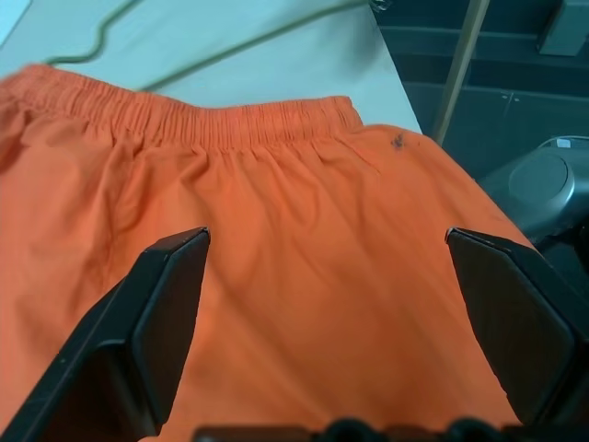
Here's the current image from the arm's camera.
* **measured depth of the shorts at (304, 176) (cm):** 21.3
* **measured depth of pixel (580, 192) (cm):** 33.9
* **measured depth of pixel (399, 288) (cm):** 17.2
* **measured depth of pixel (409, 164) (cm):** 20.5
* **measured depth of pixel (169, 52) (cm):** 33.7
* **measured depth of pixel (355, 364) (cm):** 15.6
